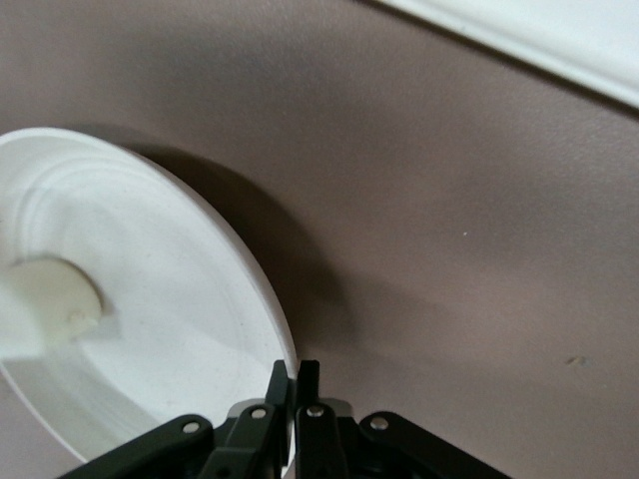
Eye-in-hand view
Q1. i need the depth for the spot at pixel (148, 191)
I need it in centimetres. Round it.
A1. 17 cm

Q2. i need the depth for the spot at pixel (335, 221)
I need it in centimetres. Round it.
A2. 16 cm

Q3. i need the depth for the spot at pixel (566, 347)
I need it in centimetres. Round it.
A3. 15 cm

